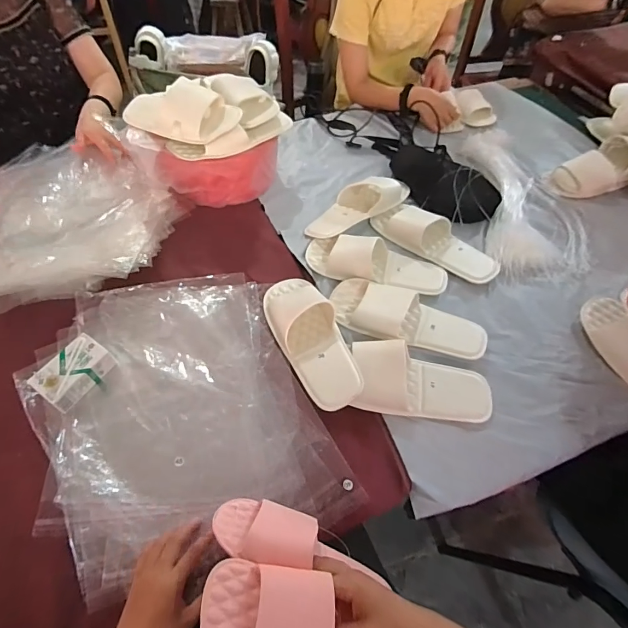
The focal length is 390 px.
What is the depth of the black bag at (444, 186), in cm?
89.2
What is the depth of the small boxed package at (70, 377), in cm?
61.6
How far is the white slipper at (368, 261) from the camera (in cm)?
74.6
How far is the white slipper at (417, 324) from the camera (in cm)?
68.1
